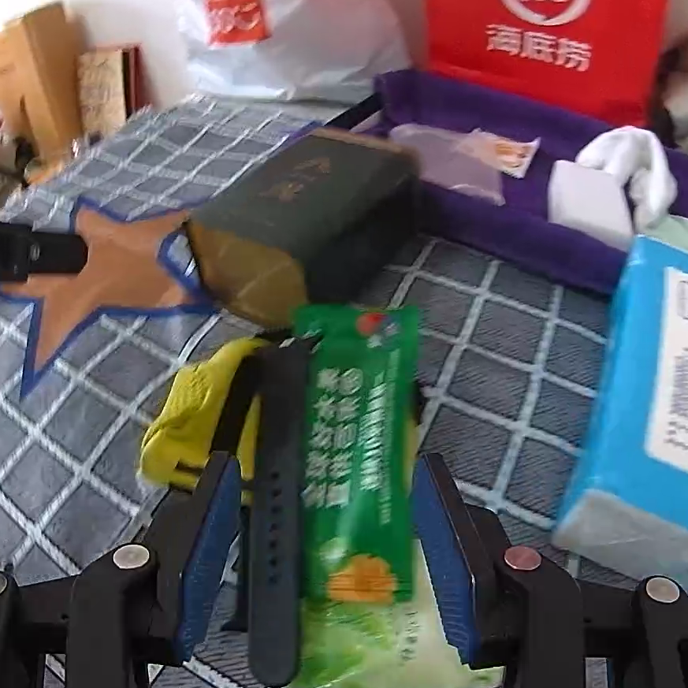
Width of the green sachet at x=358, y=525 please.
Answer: My estimate is 3.6 cm.
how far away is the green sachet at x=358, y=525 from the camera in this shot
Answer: Around 15.5 cm.
